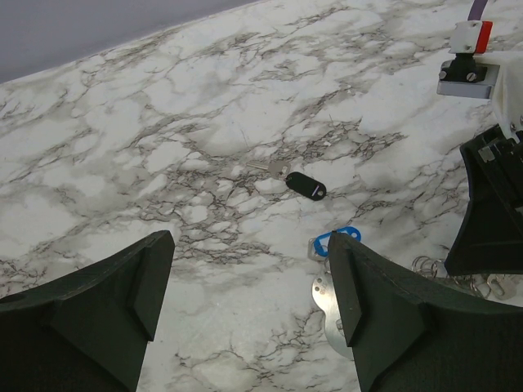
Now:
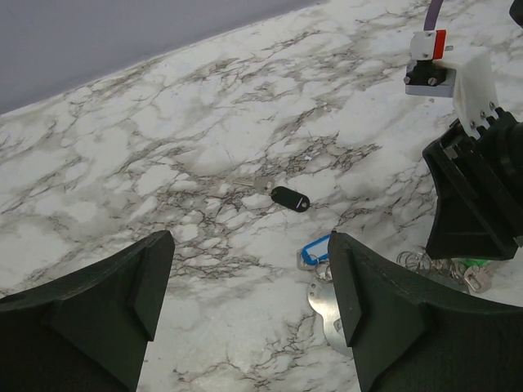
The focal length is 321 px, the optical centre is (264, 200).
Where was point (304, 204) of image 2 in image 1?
[320, 192]
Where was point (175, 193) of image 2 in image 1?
[185, 173]
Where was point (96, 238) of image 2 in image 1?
[102, 214]
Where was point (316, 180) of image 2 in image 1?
[335, 168]
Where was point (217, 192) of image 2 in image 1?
[230, 174]
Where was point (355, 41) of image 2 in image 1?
[385, 20]
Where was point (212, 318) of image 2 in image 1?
[218, 304]
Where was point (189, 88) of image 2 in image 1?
[206, 62]
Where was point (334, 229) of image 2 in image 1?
[350, 221]
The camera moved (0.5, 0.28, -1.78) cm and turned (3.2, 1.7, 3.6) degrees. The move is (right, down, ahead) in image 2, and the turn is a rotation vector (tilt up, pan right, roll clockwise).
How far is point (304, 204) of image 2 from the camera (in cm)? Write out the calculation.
In image 1: (320, 192)
Lens distortion: small
With the camera's turn undone = (320, 192) rotated by (-3.2, -1.7, -3.6) degrees = (310, 207)
Parallax in x = 310 − 304 = 6 px, too small to triangulate
Depth by eye ≈ 37.0 cm
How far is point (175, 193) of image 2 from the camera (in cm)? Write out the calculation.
In image 1: (185, 173)
Lens distortion: small
With the camera's turn undone = (185, 173) rotated by (-3.2, -1.7, -3.6) degrees = (174, 196)
Parallax in y = 196 − 193 = 3 px, too small to triangulate
Depth by eye ≈ 40.6 cm
